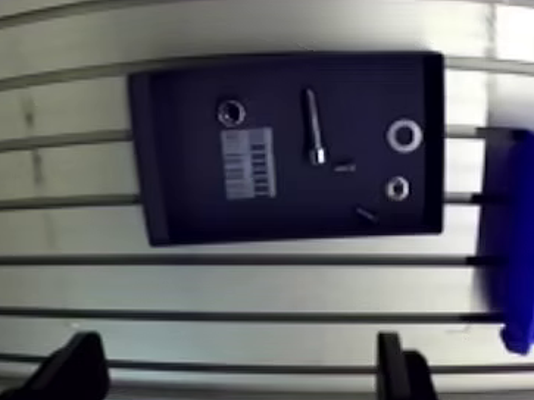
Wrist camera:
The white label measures 1.4 inches across.
